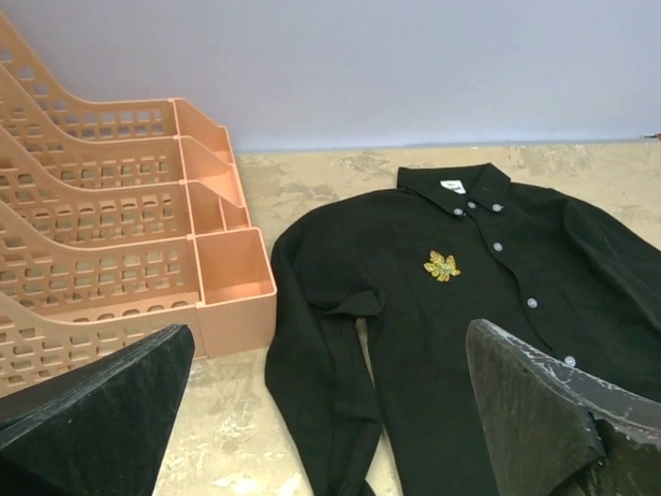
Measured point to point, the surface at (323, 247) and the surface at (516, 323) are 0.236 meters apart.
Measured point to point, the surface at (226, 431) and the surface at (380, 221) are 0.307 meters apart.
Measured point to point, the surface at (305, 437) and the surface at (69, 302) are 0.256 meters apart.
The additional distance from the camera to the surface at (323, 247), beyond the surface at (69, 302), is 0.094 meters.
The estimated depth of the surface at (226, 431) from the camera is 0.407 meters.
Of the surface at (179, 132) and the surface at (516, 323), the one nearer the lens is the surface at (516, 323).
